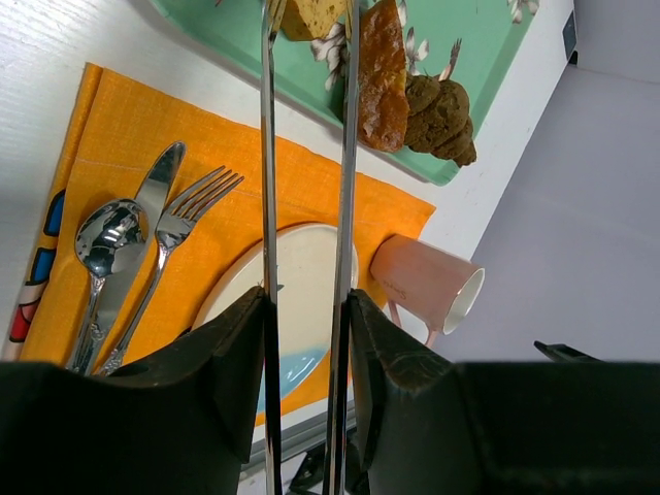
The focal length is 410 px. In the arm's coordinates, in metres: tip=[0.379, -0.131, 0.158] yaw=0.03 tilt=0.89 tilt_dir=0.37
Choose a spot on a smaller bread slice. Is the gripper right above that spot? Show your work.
Smaller bread slice: pixel (307, 20)
Going straight down, the gripper lands at: (128, 188)
Offset right in the image ~ 0.115 m
Offset up in the image ~ 0.074 m
Image right, in the arm's axes = (cos(yaw), sin(yaw)) = (cos(0.03), sin(0.03)) = (1.000, 0.030)
Image up, in the arm's axes = (-sin(yaw), cos(yaw)) = (-0.030, 1.000)
Move = offset right * image right + offset up * image up = 0.115 * (1.000, 0.030) + 0.074 * (-0.030, 1.000) = (0.113, 0.077) m
Target = tip + move = (0.379, -0.131) + (0.113, 0.077) = (0.492, -0.054) m
Length of the move = sqrt(0.113**2 + 0.077**2) = 0.137 m
Lined up (within 0.02 m)? 0.137 >= 0.02, so no
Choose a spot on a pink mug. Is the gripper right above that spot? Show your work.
Pink mug: pixel (431, 283)
Going straight down, the gripper lands at: (128, 188)
Offset right in the image ~ 0.240 m
Offset up in the image ~ -0.175 m
Image right, in the arm's axes = (cos(yaw), sin(yaw)) = (cos(0.03), sin(0.03)) = (1.000, 0.030)
Image up, in the arm's axes = (-sin(yaw), cos(yaw)) = (-0.030, 1.000)
Move = offset right * image right + offset up * image up = 0.240 * (1.000, 0.030) + (-0.175) * (-0.030, 1.000) = (0.245, -0.168) m
Target = tip + move = (0.379, -0.131) + (0.245, -0.168) = (0.624, -0.299) m
Length of the move = sqrt(0.245**2 + (-0.168)**2) = 0.297 m
Lined up (within 0.02 m)? 0.297 >= 0.02, so no
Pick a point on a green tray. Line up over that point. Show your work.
Green tray: pixel (489, 28)
Going straight down, the gripper lands at: (128, 188)
Offset right in the image ~ 0.422 m
Offset up in the image ~ 0.041 m
Image right, in the arm's axes = (cos(yaw), sin(yaw)) = (cos(0.03), sin(0.03)) = (1.000, 0.030)
Image up, in the arm's axes = (-sin(yaw), cos(yaw)) = (-0.030, 1.000)
Move = offset right * image right + offset up * image up = 0.422 * (1.000, 0.030) + 0.041 * (-0.030, 1.000) = (0.421, 0.054) m
Target = tip + move = (0.379, -0.131) + (0.421, 0.054) = (0.800, -0.077) m
Length of the move = sqrt(0.421**2 + 0.054**2) = 0.424 m
Lined up already (within 0.02 m)? 0.424 >= 0.02, so no
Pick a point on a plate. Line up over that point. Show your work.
Plate: pixel (305, 246)
Going straight down, the gripper lands at: (128, 188)
Offset right in the image ~ 0.130 m
Offset up in the image ~ -0.105 m
Image right, in the arm's axes = (cos(yaw), sin(yaw)) = (cos(0.03), sin(0.03)) = (1.000, 0.030)
Image up, in the arm's axes = (-sin(yaw), cos(yaw)) = (-0.030, 1.000)
Move = offset right * image right + offset up * image up = 0.130 * (1.000, 0.030) + (-0.105) * (-0.030, 1.000) = (0.133, -0.101) m
Target = tip + move = (0.379, -0.131) + (0.133, -0.101) = (0.512, -0.232) m
Length of the move = sqrt(0.133**2 + (-0.101)**2) = 0.167 m
Lined up already (within 0.02 m)? 0.167 >= 0.02, so no
